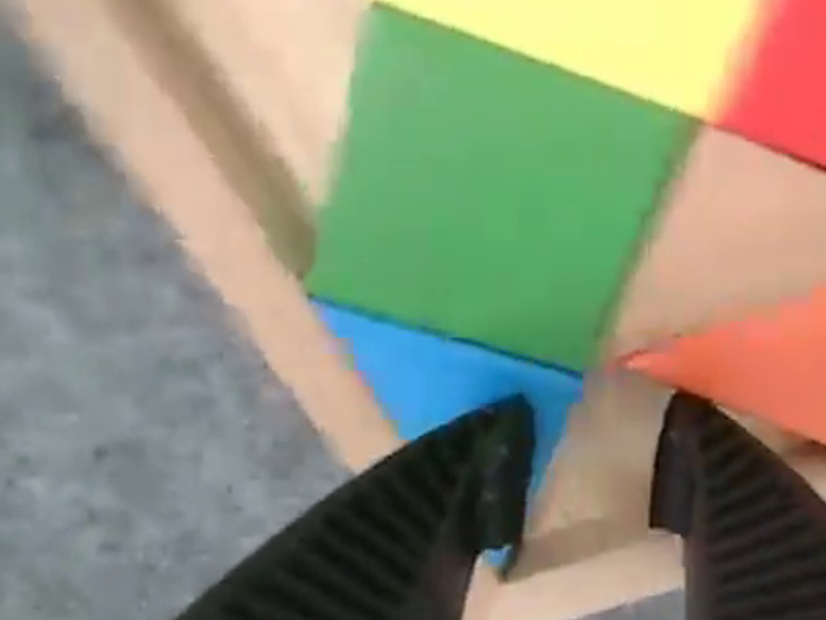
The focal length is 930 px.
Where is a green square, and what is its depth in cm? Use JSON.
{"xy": [497, 185], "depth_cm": 11.0}
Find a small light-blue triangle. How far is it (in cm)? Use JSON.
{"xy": [430, 379], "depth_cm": 12.3}
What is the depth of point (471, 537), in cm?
11.1
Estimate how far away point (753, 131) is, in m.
0.104
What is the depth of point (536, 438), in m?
0.127
